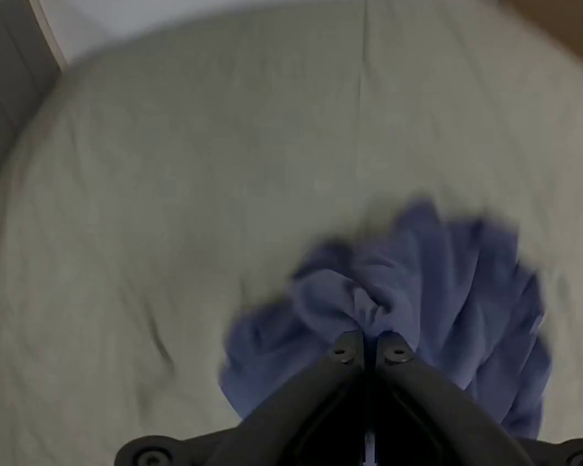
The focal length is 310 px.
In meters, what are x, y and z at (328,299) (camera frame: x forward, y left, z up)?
(0.229, -0.026, -0.049)

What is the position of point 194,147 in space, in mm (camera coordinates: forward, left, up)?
(407, 135, 110)

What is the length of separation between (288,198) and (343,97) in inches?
7.57

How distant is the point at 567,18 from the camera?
1.416ft

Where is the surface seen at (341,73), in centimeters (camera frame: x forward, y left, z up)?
(45.0, -7.1, 25.4)

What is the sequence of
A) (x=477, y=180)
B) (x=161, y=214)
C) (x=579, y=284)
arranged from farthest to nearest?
(x=161, y=214)
(x=477, y=180)
(x=579, y=284)

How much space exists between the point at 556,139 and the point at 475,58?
9.31 inches

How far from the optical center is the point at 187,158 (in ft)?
1.301

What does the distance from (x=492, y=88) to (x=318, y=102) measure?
0.938 ft

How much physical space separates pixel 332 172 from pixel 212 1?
2.508ft

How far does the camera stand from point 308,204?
328 millimetres

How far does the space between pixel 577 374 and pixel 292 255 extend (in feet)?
0.978

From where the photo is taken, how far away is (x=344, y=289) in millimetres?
230

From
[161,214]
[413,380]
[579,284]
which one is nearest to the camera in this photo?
[413,380]

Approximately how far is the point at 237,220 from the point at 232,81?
28.2 cm

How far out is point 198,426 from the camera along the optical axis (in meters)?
0.236

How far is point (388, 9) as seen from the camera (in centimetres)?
58.9

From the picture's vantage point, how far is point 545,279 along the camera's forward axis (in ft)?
0.767

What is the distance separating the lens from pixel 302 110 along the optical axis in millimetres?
411

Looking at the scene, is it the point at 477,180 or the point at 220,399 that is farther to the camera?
the point at 477,180

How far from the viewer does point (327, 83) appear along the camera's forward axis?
0.440 m

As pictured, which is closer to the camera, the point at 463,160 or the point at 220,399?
the point at 220,399

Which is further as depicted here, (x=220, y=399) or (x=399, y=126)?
(x=399, y=126)
